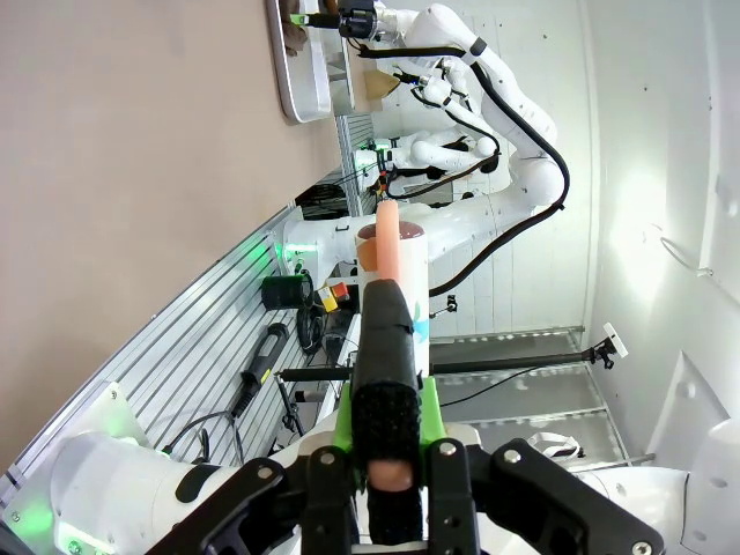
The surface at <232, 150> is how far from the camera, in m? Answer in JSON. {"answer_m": 0.527}
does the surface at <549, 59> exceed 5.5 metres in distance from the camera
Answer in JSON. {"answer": false}
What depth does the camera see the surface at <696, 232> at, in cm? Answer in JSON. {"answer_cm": 210.4}
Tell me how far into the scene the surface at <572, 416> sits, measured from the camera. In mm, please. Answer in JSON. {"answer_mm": 3473}
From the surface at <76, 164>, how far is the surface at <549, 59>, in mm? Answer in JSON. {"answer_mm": 4129}
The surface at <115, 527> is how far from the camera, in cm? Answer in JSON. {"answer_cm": 28.9}
